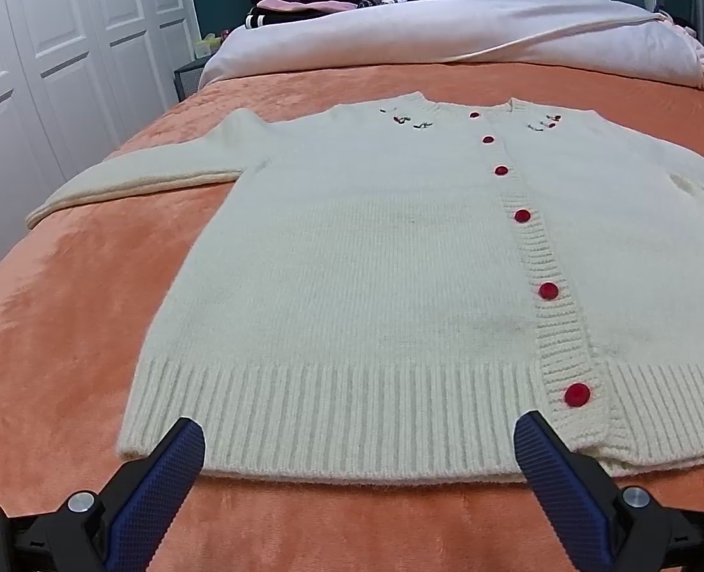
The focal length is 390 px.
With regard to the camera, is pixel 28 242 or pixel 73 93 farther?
pixel 73 93

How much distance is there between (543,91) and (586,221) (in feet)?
1.662

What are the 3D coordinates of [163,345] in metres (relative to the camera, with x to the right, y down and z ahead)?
(-0.113, 0.034, 0.214)

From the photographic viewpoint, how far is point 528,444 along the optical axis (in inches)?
3.89

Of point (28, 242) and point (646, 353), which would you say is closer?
point (646, 353)

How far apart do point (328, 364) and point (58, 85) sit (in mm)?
1401

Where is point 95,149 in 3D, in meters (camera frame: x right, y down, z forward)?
(-0.950, -0.523, 1.165)

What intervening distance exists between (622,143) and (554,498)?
0.472 meters

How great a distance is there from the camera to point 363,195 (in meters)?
0.325

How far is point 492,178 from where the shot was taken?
0.329m

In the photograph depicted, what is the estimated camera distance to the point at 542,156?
0.359 m

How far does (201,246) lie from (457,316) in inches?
7.88

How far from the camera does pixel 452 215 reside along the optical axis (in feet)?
0.948

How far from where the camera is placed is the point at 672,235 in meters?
0.248

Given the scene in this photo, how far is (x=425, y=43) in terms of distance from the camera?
0.804 meters

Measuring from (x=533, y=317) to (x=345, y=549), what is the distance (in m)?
0.156

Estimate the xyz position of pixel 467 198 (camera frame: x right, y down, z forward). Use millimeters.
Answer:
(94, -72, 305)

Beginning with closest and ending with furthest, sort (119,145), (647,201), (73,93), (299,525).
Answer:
(299,525) < (647,201) < (73,93) < (119,145)

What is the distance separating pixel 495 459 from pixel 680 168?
0.445 metres

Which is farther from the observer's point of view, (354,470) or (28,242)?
(28,242)

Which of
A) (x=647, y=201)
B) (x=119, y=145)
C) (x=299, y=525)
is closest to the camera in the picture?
(x=299, y=525)

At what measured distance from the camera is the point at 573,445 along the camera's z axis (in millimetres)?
142

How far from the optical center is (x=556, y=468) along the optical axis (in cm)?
8.0
